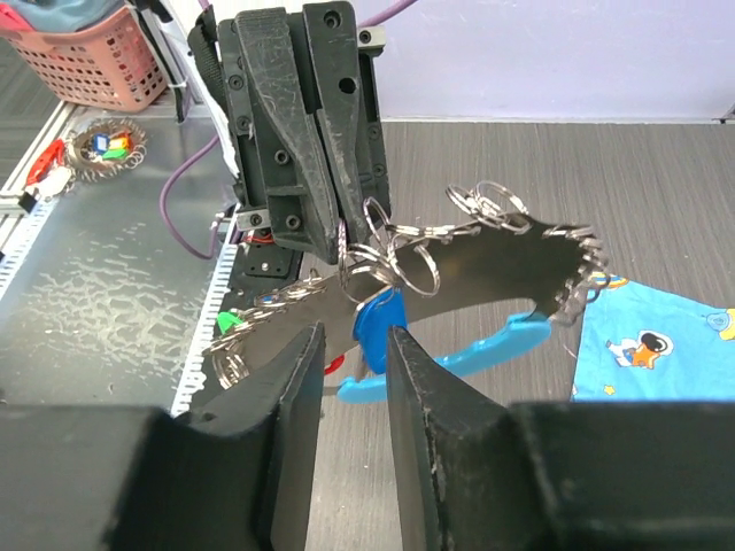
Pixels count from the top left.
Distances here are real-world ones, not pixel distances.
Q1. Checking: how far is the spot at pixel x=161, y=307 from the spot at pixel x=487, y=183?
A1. 53.8cm

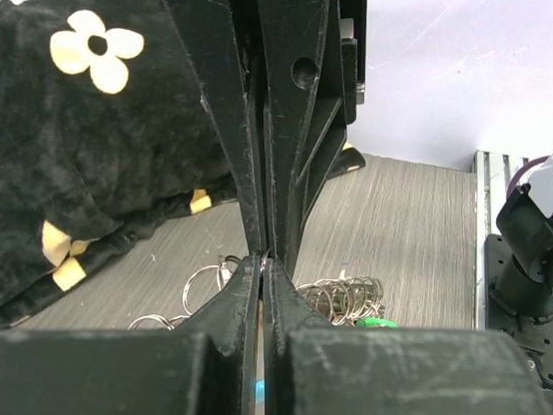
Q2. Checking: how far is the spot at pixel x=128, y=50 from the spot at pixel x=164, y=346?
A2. 49.4cm

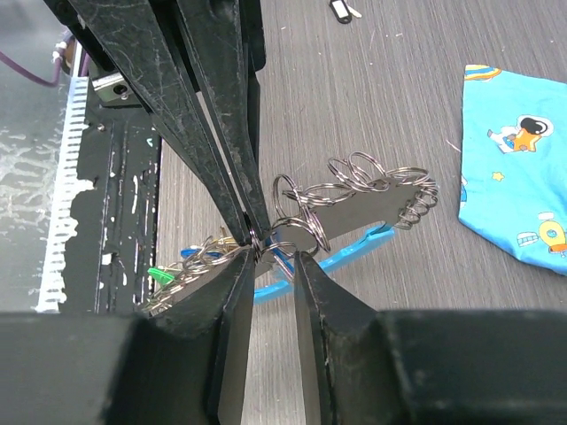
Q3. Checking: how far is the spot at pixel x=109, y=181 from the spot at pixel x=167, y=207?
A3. 8.4cm

